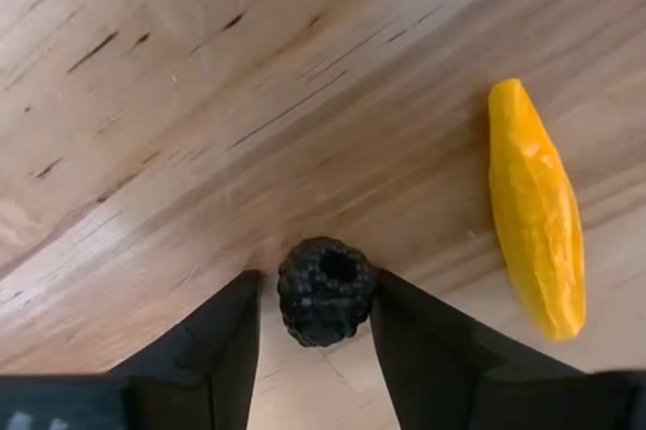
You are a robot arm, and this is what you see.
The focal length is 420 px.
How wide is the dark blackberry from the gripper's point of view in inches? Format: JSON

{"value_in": 0.9}

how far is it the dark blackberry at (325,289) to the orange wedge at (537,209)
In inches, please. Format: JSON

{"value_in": 1.9}

